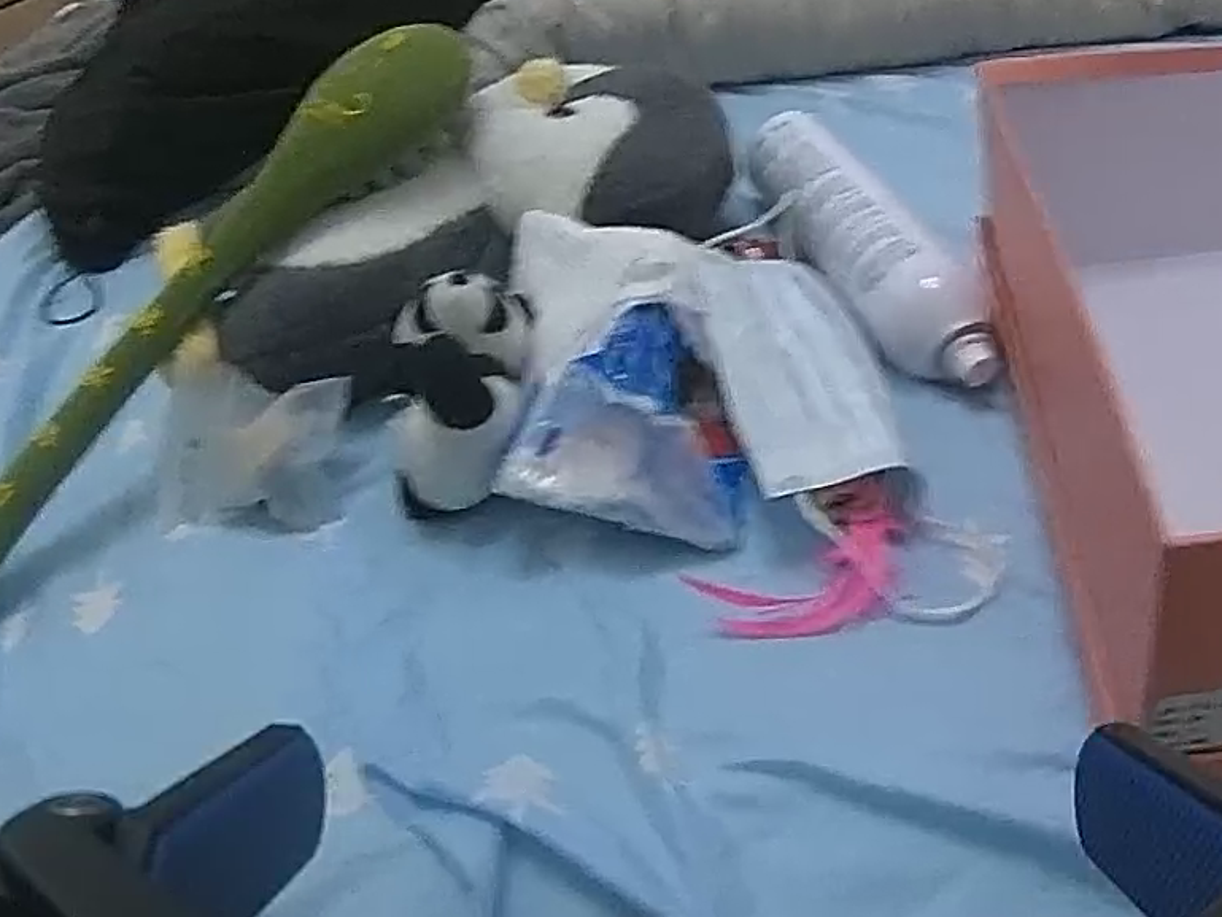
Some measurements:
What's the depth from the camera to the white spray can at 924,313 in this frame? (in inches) around 20.6in
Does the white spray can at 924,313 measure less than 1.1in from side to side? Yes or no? no
